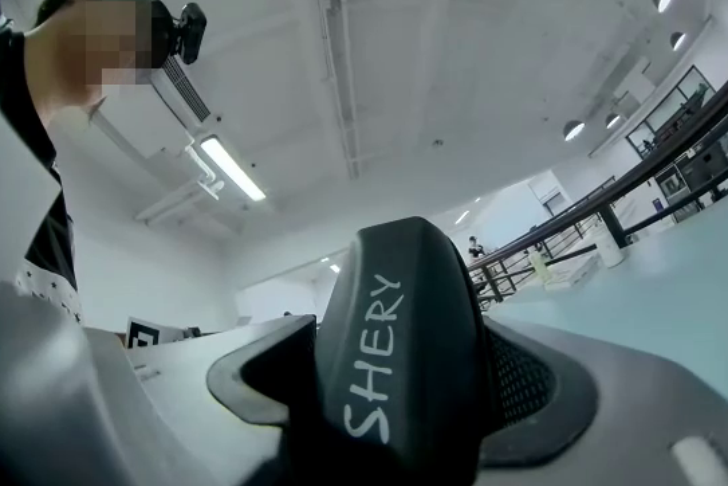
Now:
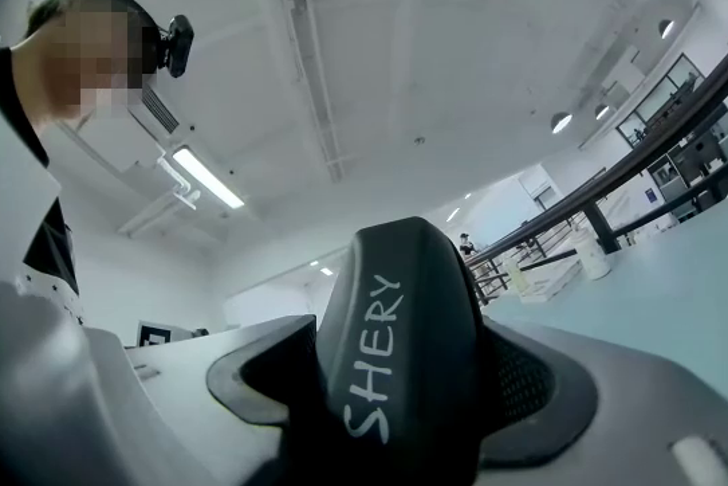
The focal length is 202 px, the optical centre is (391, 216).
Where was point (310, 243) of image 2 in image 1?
[324, 239]
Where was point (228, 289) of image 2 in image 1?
[241, 281]
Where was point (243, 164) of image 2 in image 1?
[265, 158]
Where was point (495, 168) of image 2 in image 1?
[507, 173]
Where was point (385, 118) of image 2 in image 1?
[405, 120]
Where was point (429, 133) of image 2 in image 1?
[447, 137]
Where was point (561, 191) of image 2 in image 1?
[569, 198]
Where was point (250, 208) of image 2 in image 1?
[269, 201]
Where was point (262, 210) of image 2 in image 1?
[280, 203]
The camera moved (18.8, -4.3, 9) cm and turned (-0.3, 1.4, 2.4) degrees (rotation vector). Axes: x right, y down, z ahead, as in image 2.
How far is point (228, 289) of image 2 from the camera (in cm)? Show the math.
Match in image 1: (241, 281)
Lens distortion: too large to triangulate
Estimated depth ≈ 305.2 cm
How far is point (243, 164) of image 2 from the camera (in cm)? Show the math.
Match in image 1: (265, 158)
Lens distortion: too large to triangulate
Estimated depth ≈ 252.5 cm
